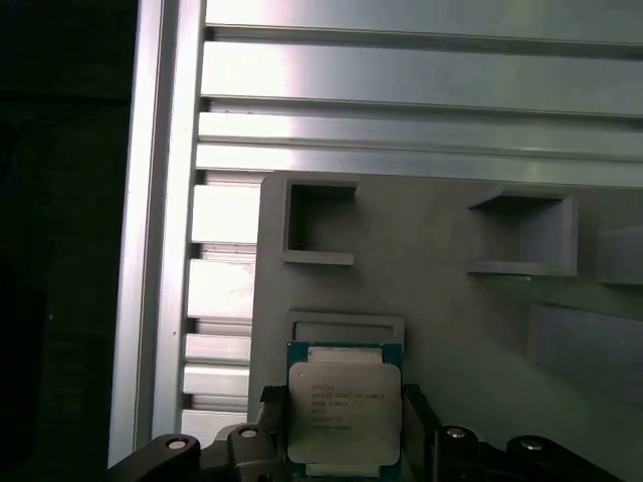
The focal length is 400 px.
Of the grey fixture at (472,332) and the cpu at (345,418), the camera is closer to the cpu.
The picture puts the spot at (381,379) at a depth of 6 in.
Relative to the camera, the spot at (78,119) is deeper than the spot at (153,39) by 34 in.
